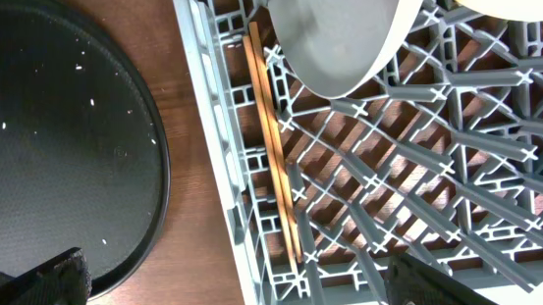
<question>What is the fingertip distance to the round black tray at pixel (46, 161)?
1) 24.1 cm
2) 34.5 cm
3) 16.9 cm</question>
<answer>2</answer>
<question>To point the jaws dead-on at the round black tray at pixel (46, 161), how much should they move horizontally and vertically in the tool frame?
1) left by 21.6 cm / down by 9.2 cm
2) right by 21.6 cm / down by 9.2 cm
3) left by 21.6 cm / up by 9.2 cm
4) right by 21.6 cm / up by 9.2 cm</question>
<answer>1</answer>
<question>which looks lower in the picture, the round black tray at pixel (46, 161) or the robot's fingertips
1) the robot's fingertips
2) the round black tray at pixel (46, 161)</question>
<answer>1</answer>
